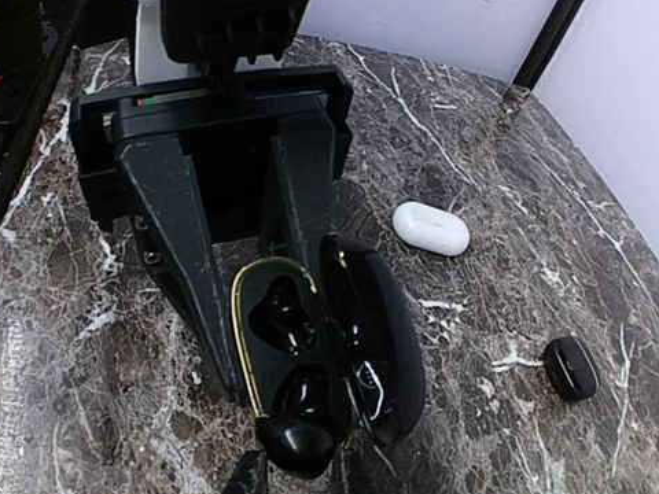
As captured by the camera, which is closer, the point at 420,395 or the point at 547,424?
the point at 420,395

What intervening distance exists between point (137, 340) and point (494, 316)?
0.853ft

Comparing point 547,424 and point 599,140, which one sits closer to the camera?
point 547,424

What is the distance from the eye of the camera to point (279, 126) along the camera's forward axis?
0.467 feet

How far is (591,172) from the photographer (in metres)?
0.603

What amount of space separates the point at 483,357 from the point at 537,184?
28.0 centimetres

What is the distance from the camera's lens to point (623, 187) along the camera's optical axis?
59.1 centimetres

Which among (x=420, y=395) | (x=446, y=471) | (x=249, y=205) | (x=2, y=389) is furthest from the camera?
(x=446, y=471)

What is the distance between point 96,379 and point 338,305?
0.581 feet

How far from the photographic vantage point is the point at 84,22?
194 mm

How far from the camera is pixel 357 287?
0.111 metres

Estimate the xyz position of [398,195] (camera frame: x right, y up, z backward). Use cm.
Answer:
(6.1, 4.5, -41.1)

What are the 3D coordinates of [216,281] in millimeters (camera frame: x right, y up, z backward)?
(-30, -9, -123)

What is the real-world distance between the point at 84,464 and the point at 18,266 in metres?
0.131

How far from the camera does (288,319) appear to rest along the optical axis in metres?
0.116

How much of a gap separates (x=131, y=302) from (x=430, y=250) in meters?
0.229

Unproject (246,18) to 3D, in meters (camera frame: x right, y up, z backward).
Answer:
(-0.019, 0.054, -0.101)

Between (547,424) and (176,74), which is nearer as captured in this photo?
(176,74)

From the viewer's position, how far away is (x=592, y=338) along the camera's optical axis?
374 millimetres

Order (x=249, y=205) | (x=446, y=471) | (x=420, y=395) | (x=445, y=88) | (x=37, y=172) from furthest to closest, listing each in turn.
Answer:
(x=445, y=88), (x=37, y=172), (x=446, y=471), (x=249, y=205), (x=420, y=395)

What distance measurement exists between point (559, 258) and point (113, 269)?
0.399m

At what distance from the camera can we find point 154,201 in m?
0.124

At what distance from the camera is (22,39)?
0.326m
